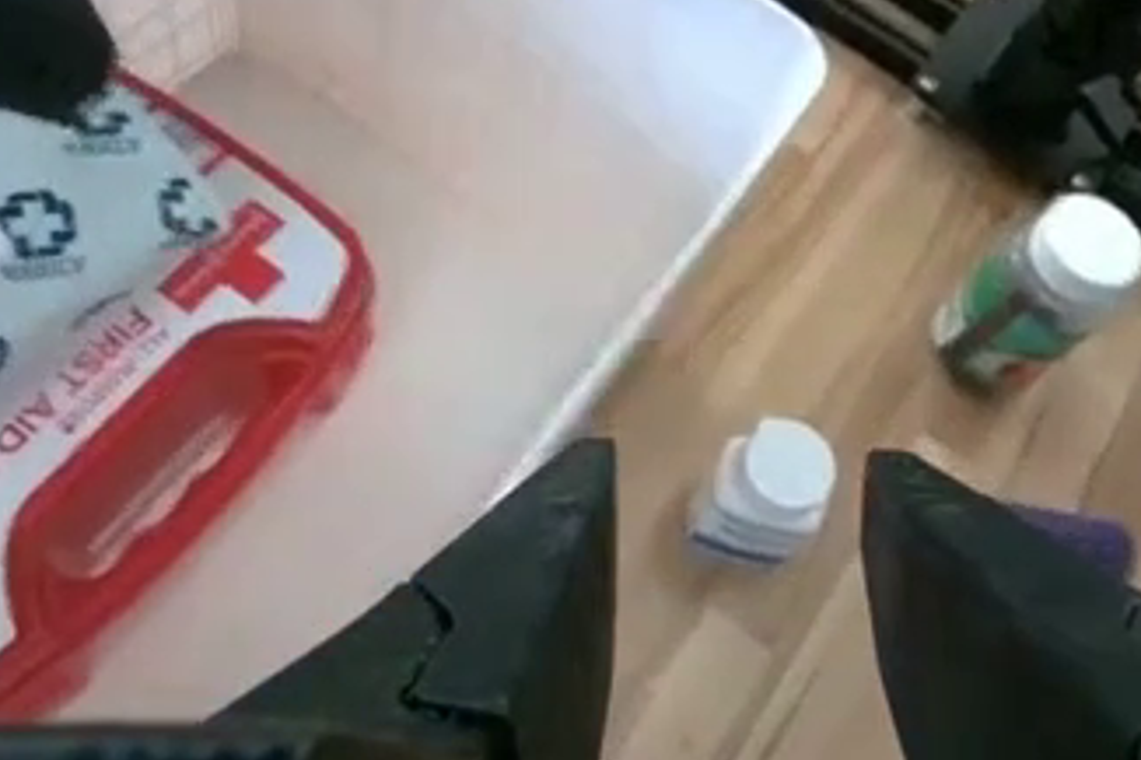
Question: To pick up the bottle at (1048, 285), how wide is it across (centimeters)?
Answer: 5.5 cm

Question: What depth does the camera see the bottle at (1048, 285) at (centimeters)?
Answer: 52.8 cm

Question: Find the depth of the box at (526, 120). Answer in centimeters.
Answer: 51.9 cm

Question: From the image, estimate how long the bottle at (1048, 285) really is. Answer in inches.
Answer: 4.7 in

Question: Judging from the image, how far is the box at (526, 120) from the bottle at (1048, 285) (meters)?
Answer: 0.253 m

